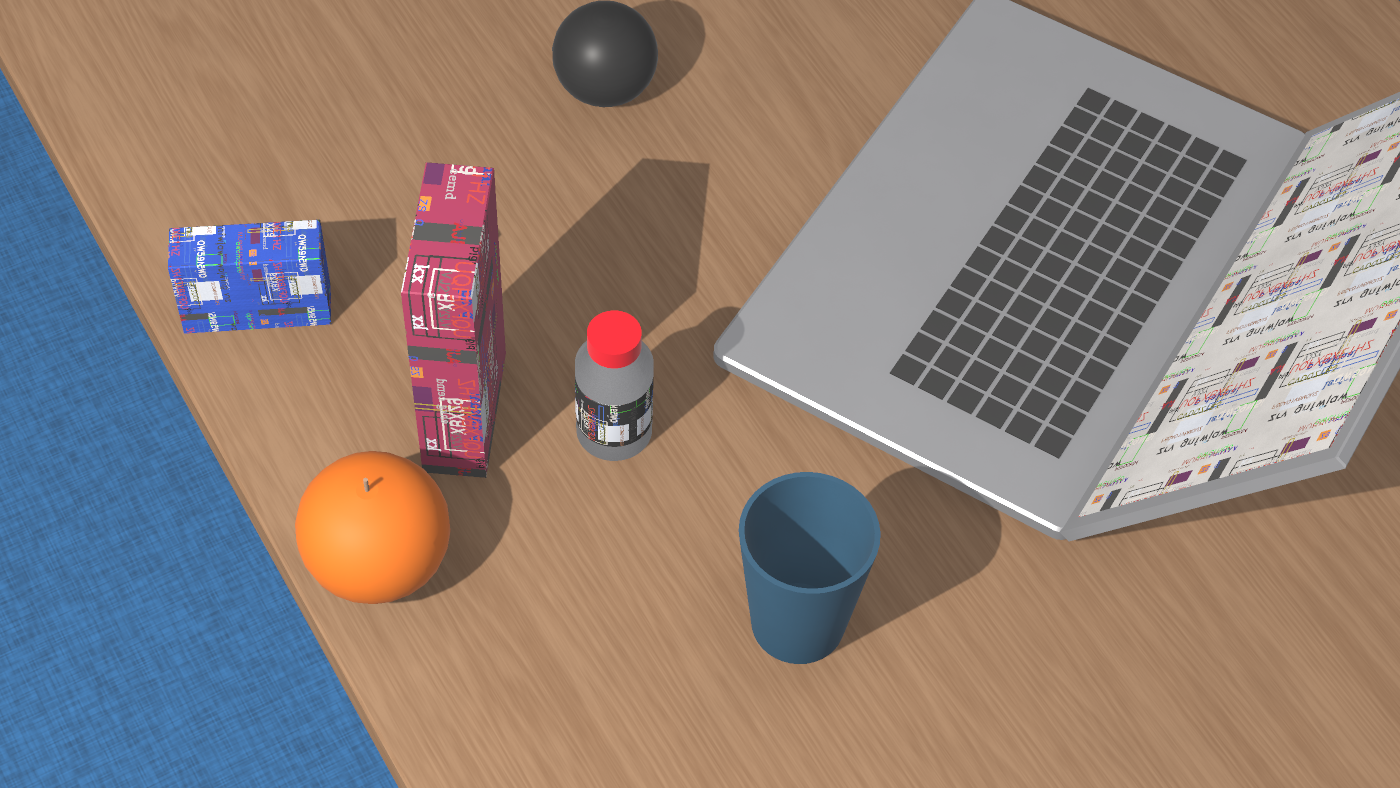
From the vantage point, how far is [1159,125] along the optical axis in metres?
1.54

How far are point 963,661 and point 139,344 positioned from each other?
4.626 feet

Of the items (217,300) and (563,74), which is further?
(563,74)

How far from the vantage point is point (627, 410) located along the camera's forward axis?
1360mm

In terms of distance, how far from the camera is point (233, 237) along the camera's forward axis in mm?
1403

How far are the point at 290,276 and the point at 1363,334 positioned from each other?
0.60 m

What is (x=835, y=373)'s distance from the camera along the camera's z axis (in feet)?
4.68

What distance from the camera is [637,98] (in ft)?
5.11

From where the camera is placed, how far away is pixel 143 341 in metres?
2.53

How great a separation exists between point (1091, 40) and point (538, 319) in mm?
415

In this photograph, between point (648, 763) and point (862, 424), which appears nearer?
point (648, 763)

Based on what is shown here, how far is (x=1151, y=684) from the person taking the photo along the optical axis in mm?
1329

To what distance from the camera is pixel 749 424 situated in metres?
1.42

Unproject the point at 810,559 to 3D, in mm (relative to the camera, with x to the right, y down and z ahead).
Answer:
(61, 91, 1337)

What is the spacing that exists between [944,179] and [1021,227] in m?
0.06

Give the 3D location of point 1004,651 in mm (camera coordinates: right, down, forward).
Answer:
(167, 142, 1338)

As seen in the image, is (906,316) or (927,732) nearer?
(927,732)
